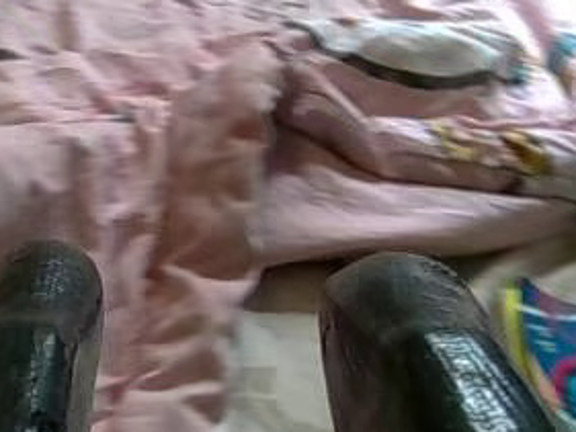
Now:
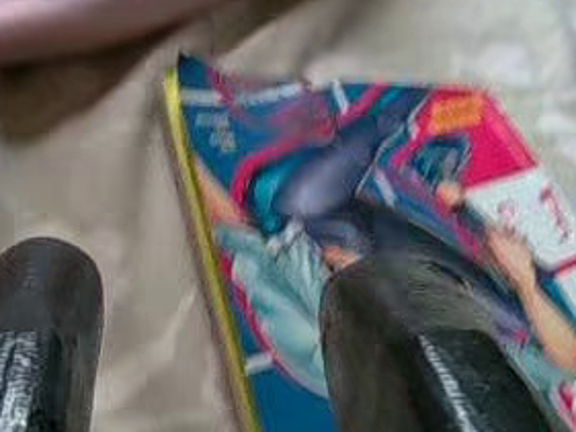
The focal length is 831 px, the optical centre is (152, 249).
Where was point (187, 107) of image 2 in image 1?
[521, 314]
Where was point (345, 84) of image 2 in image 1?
out of view
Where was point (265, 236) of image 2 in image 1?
[574, 418]
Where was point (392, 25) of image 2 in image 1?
out of view
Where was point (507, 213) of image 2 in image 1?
out of view
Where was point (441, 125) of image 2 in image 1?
out of view
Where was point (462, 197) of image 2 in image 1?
out of view
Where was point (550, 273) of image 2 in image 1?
out of view
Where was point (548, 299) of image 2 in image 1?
out of view
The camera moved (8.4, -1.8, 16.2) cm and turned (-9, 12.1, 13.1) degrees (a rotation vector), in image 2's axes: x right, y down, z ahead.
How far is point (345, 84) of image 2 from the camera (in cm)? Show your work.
In image 1: out of view, so can't triangulate
Estimated depth ≈ 34.5 cm
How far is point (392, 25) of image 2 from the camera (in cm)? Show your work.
In image 1: out of view, so can't triangulate
Estimated depth ≈ 40.1 cm
